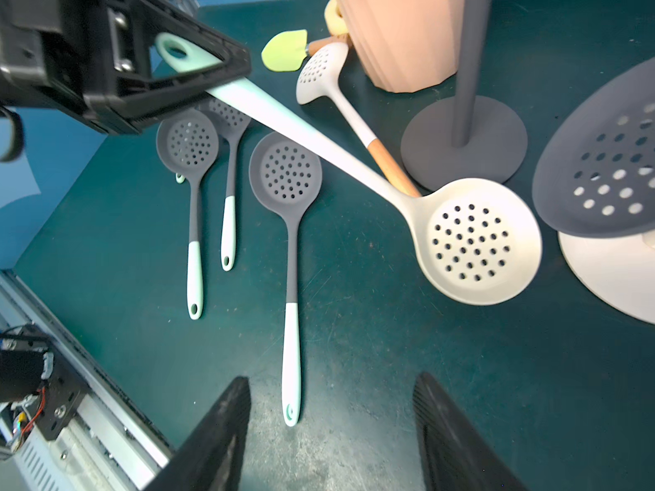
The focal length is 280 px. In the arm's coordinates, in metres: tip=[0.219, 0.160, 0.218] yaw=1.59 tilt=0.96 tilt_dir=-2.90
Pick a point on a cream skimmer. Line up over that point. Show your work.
Cream skimmer: pixel (472, 241)
Where the gripper would land: (390, 387)
Offset right in the image ≈ 0.090 m
Offset up in the image ≈ 0.113 m
Image right, in the arm's axes = (cos(yaw), sin(yaw)) = (cos(1.59), sin(1.59)) = (-0.019, 1.000)
Image up, in the arm's axes = (-sin(yaw), cos(yaw)) = (-1.000, -0.019)
Move = offset right × image right + offset up × image up = 0.090 × (-0.019, 1.000) + 0.113 × (-1.000, -0.019) = (-0.115, 0.088) m
Goal = tip + move = (0.219, 0.160) + (-0.115, 0.088) = (0.104, 0.248) m
Distance to move = √((-0.115)² + 0.088²) = 0.145 m
Lined up before the move (within 0.02 m)? 0.145 ≥ 0.02, so no
